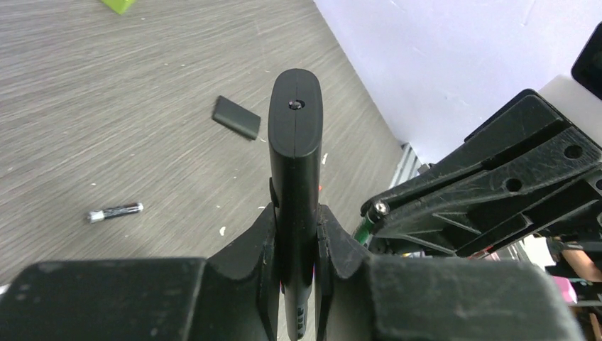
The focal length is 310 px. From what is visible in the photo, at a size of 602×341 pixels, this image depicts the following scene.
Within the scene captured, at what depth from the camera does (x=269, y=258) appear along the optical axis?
8.2 cm

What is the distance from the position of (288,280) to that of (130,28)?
34.9 centimetres

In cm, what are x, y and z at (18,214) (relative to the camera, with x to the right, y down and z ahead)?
(-20.9, 3.2, 22.5)

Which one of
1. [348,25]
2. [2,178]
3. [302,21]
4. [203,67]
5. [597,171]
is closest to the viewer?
[597,171]

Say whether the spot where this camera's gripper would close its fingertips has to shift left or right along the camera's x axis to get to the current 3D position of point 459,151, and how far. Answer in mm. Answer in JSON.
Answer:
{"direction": "right", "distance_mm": 100}

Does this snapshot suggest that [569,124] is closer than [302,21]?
Yes

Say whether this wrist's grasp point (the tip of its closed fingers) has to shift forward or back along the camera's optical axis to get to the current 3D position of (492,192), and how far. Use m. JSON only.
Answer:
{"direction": "forward", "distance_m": 0.020}

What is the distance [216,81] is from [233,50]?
7.2cm

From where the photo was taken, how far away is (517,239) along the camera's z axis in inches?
7.68

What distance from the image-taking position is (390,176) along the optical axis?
2.181 feet

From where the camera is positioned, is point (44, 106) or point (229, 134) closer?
point (44, 106)

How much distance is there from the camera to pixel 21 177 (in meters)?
0.23

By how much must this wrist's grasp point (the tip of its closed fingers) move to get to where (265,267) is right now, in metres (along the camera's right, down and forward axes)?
(-0.006, 0.005, -0.075)

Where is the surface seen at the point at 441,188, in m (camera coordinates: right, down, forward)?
(0.081, 0.010, 0.175)

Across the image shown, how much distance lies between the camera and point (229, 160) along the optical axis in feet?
1.24

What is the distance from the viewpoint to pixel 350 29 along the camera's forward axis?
26.83 inches

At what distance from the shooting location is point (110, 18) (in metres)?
0.32

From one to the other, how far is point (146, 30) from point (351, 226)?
398mm

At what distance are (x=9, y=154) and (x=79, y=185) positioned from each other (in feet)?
0.16

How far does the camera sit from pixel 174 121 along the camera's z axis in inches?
13.39

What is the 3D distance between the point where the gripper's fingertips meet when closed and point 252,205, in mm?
238

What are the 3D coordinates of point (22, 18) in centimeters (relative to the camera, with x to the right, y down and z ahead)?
(-24.4, -13.4, 26.6)

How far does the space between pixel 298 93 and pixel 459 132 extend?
2.376ft

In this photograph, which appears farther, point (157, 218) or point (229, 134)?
point (229, 134)

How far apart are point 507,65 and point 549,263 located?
1.04 meters

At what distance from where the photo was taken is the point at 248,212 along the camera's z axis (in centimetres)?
37.1

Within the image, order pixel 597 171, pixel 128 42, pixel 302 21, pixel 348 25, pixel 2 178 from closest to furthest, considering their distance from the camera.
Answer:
1. pixel 597 171
2. pixel 2 178
3. pixel 128 42
4. pixel 302 21
5. pixel 348 25
